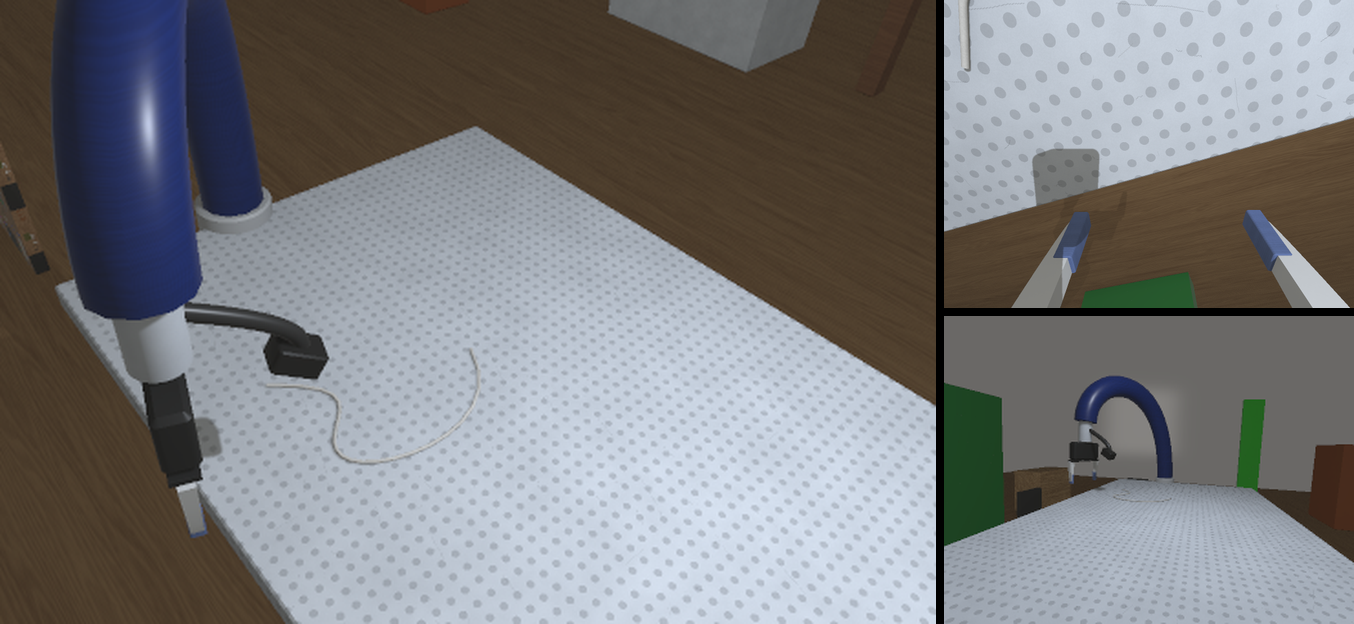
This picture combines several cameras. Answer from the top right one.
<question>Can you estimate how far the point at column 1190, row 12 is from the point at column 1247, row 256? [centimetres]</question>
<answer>140 cm</answer>
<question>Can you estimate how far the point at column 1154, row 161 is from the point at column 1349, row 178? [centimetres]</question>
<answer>120 cm</answer>
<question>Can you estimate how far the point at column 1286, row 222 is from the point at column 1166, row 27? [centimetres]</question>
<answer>125 cm</answer>
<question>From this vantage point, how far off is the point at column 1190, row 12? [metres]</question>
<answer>0.10 m</answer>
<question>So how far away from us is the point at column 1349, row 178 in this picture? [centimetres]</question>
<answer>91 cm</answer>
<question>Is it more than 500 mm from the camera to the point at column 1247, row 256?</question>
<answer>Yes</answer>
